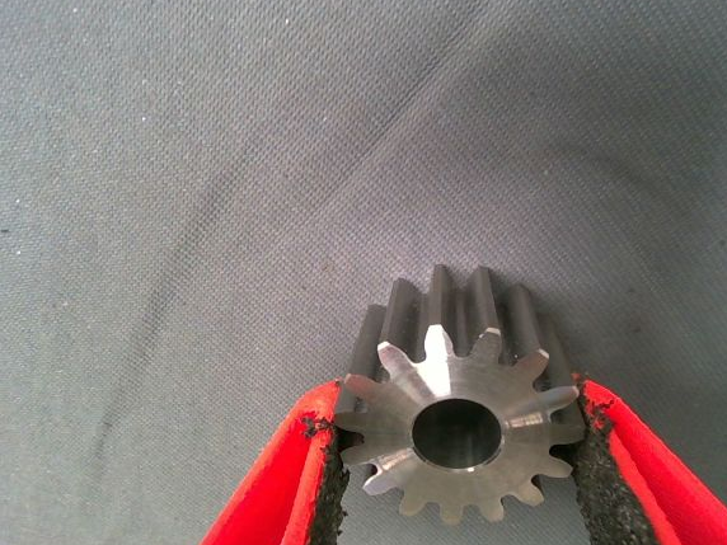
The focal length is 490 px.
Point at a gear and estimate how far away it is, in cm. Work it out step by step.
Location: (459, 430)
Endpoints: (336, 416), (583, 433)
Size in pixels = sqrt((583 - 336)^2 + (433 - 416)^2) = 248 px
True size ≈ 4.1 cm
Distance = focal length * true size / size in pixels = 490 * 4.1 / 248 = 8.1 cm
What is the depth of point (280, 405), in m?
0.113
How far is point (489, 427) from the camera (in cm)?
8.3
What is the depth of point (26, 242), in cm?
10.2
